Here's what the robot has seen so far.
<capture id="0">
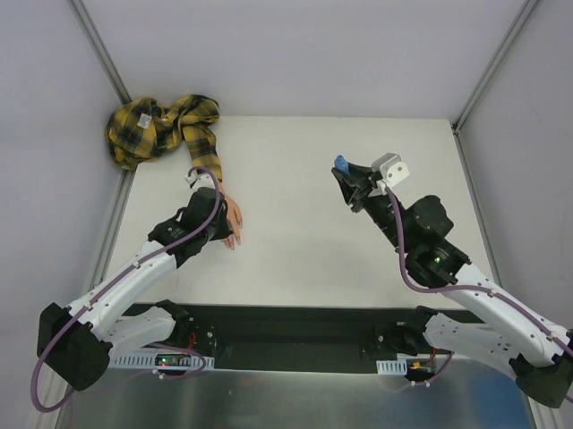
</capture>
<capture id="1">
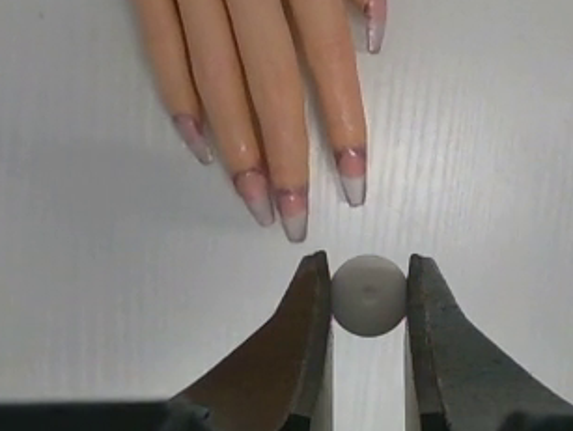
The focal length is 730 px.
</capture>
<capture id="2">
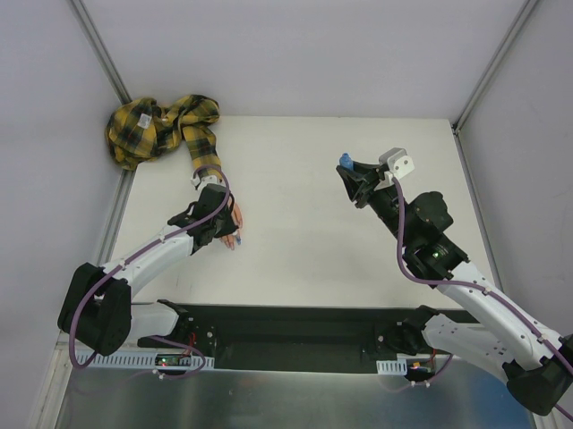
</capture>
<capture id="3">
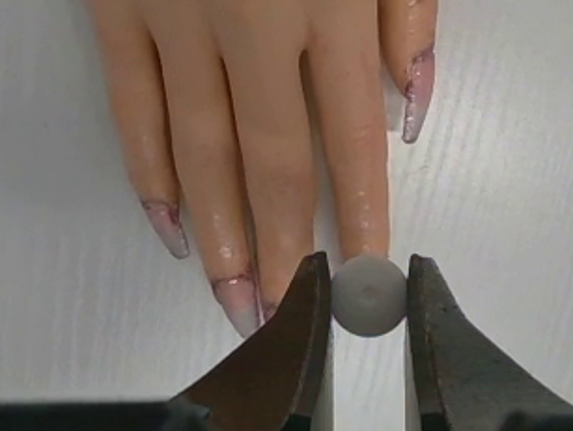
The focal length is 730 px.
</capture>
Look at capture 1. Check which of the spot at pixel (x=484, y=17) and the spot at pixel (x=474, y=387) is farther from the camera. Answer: The spot at pixel (x=484, y=17).
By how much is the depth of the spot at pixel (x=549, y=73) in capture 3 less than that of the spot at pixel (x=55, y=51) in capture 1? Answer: 0.042 m.
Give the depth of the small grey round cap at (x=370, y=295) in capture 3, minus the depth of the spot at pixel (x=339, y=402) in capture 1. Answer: -0.144 m.
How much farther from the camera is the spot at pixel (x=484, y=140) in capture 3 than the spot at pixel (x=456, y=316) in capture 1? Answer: 0.101 m.
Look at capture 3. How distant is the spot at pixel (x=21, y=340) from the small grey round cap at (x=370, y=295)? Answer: 0.115 m.
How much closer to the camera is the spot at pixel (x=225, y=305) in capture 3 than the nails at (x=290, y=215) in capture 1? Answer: 0.053 m.
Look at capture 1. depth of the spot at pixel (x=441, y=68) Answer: 0.261 m.
